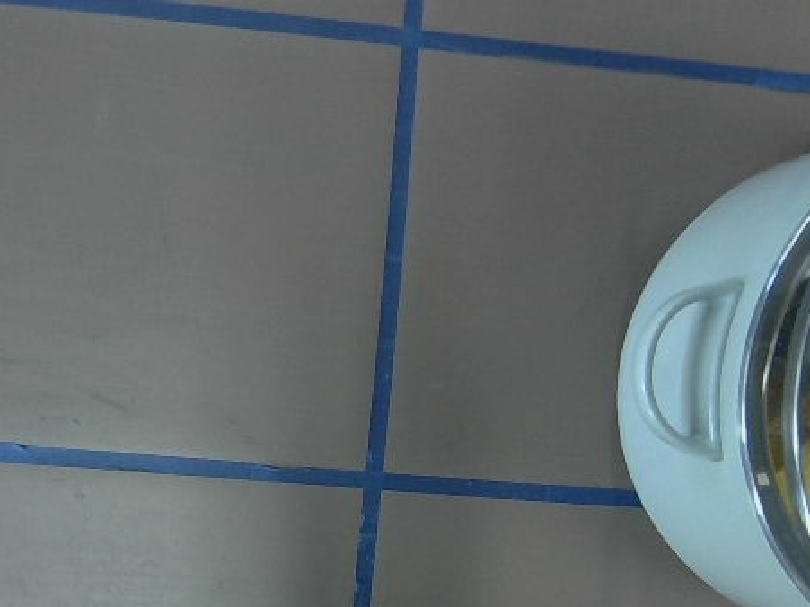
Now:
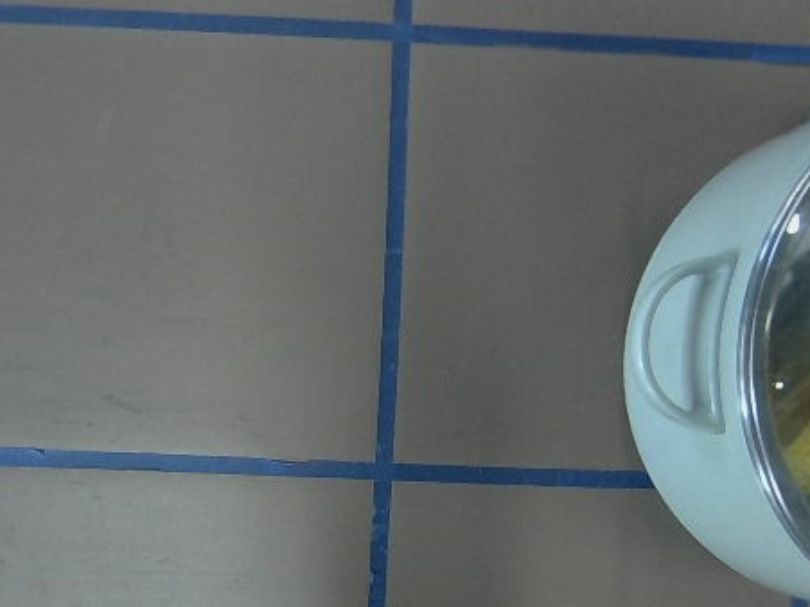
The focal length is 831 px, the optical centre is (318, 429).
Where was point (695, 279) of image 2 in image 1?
[699, 306]
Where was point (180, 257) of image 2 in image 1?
[175, 255]
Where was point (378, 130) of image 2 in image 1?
[382, 135]
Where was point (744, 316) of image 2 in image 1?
[749, 344]
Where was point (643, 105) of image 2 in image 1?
[647, 124]
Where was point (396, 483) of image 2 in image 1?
[385, 493]
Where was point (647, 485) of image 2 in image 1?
[635, 504]
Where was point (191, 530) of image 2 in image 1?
[175, 533]
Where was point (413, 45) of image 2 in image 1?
[422, 51]
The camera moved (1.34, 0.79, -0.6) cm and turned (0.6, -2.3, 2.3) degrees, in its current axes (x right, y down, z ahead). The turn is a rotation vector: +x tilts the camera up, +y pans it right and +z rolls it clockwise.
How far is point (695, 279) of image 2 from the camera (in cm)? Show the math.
Same point in image 1: (699, 306)
Lens distortion: small
Corrected for the turn = (699, 306) rotated by (-0.6, 2.3, -2.3) degrees = (734, 296)
Parallax in x = 734 − 695 = 39 px
Pixels from centre = 734 − 318 = 416 px
Depth = (focal length × move right − pixels from centre × move ahead) / parallax = (831 × 1.34 − 416 × (-0.6)) / 39 = (1113.54 − (-249.6)) / 39 = 1363.14 / 39 = 35.0 cm
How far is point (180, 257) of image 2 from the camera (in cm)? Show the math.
Same point in image 1: (175, 255)
Lens distortion: small
Corrected for the turn = (175, 255) rotated by (-0.6, 2.3, -2.3) degrees = (203, 270)
Parallax in x = 203 − 180 = 23 px
Pixels from centre = 203 − 318 = -115 px
Depth = (focal length × move right − pixels from centre × move ahead) / parallax = (831 × 1.34 − (-115) × (-0.6)) / 23 = (1113.54 − 69) / 23 = 1044.54 / 23 = 45.4 cm
